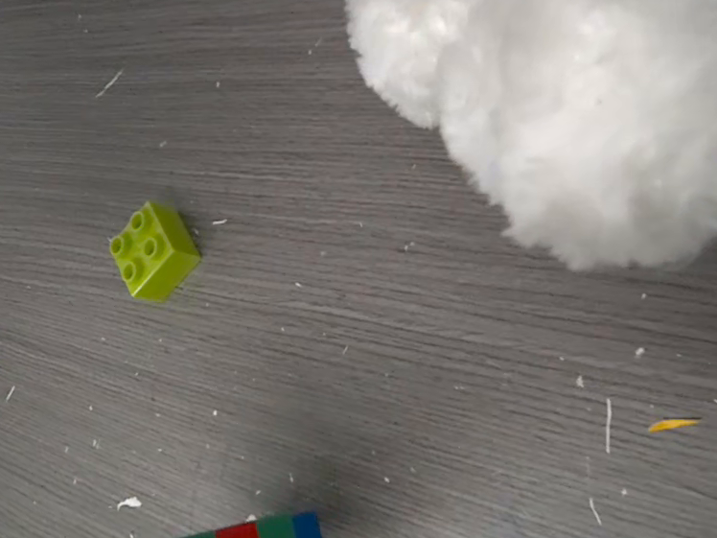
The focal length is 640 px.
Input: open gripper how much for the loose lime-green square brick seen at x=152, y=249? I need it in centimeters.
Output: 4.1 cm
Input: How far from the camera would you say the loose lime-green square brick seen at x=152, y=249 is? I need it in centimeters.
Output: 31.2 cm
